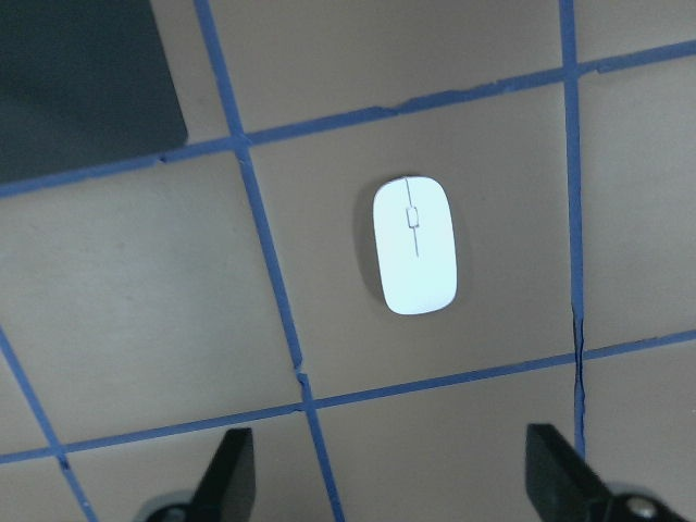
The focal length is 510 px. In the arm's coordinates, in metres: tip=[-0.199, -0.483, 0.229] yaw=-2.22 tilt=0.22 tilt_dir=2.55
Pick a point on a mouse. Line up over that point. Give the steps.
Mouse: at (411, 216)
Going straight down, the gripper lands at: (360, 233)
Offset right in the picture ≈ 0.037 m
Offset up in the picture ≈ 0.016 m
Picture right, in the arm's axes = (cos(yaw), sin(yaw)) = (cos(-2.22), sin(-2.22)) = (-0.605, -0.797)
Picture up, in the arm's axes = (-sin(yaw), cos(yaw)) = (0.797, -0.605)
Move = offset right · picture right + offset up · picture up = 0.037 · (-0.605, -0.797) + 0.016 · (0.797, -0.605) = (-0.010, -0.039) m
New position = tip + move = (-0.199, -0.483) + (-0.010, -0.039) = (-0.209, -0.522) m
Distance to move = √((-0.010)² + (-0.039)²) = 0.040 m
Lined up already (within 0.02 m)? 0.040 ≥ 0.02, so no
